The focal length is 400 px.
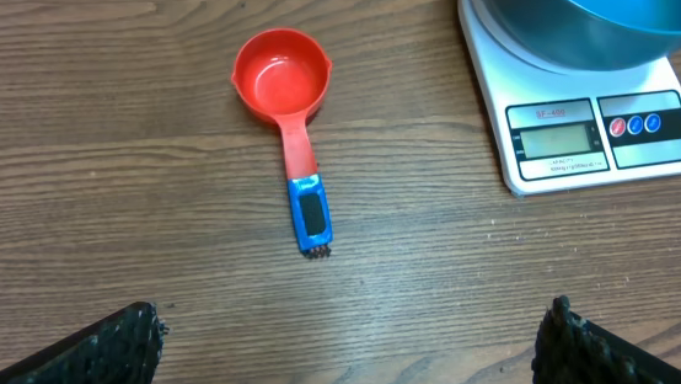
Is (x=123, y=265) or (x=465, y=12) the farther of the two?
(x=465, y=12)

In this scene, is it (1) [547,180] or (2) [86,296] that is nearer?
(2) [86,296]

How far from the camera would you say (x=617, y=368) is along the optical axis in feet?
0.227

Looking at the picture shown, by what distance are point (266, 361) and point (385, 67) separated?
0.225m

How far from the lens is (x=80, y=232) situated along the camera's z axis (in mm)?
259

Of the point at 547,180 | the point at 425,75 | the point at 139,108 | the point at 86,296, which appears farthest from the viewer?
the point at 425,75

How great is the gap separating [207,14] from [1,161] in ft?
0.580

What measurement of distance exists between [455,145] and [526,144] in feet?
0.160

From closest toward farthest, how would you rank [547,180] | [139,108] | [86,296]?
[86,296], [547,180], [139,108]

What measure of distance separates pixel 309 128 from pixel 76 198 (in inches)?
6.29

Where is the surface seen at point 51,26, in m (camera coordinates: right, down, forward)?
(-0.221, -0.126, 0.308)

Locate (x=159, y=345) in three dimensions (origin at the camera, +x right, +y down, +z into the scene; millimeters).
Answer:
(-44, 38, 100)

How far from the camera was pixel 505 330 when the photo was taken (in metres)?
0.250

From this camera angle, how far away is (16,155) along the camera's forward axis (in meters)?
0.273

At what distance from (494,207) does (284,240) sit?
14.7 centimetres

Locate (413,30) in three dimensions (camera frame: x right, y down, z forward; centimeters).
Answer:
(6.0, -13.3, 32.4)

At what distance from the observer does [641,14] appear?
0.284 m

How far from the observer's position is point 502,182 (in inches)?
11.15

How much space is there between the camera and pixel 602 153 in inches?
10.86

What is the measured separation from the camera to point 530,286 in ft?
0.853

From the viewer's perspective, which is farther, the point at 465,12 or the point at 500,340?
the point at 465,12

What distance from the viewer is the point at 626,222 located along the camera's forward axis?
278 millimetres

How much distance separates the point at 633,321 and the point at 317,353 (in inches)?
8.17
